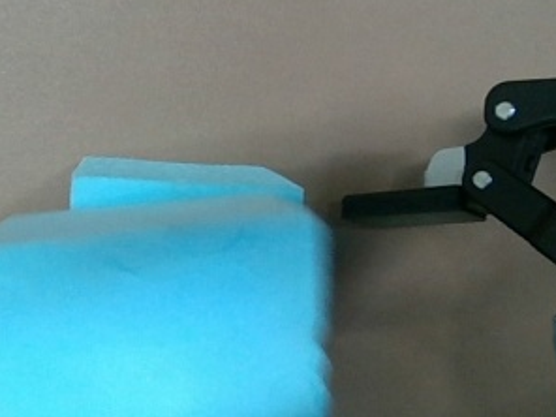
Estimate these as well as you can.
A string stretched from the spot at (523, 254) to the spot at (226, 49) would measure 12.7 centimetres.
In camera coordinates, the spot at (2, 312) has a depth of 11.2 centimetres.
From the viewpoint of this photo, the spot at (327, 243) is 24.9 centimetres away.
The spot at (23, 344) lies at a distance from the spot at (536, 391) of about 21.4 centimetres.
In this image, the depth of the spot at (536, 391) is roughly 27.4 centimetres.
